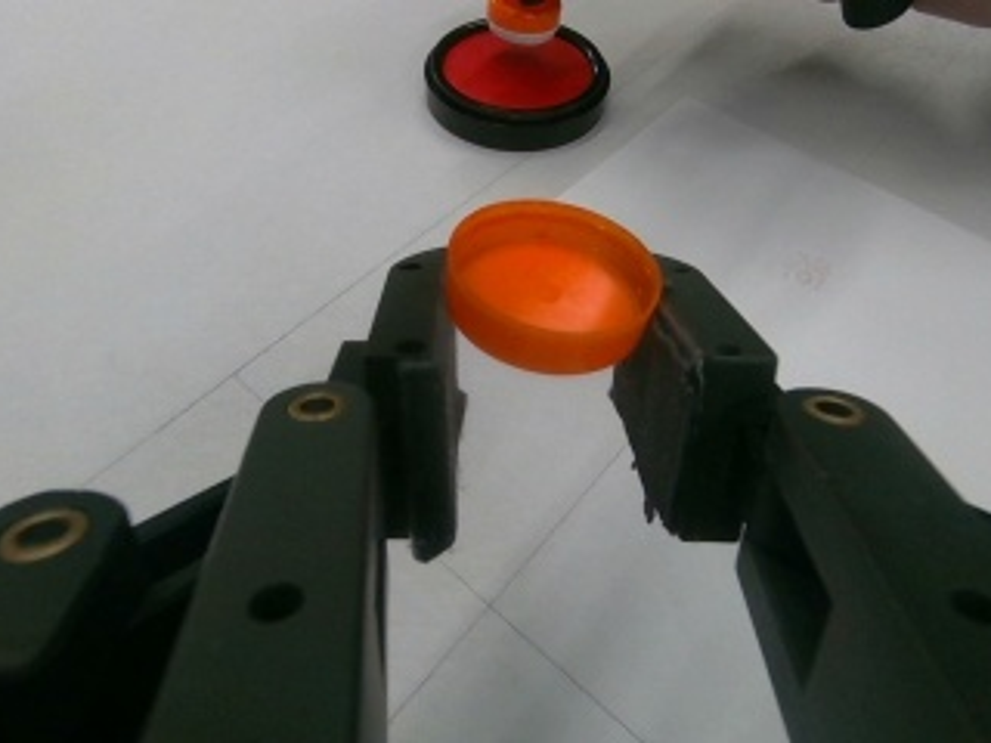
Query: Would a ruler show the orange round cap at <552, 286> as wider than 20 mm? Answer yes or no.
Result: yes
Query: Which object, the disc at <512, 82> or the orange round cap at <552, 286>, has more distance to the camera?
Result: disc
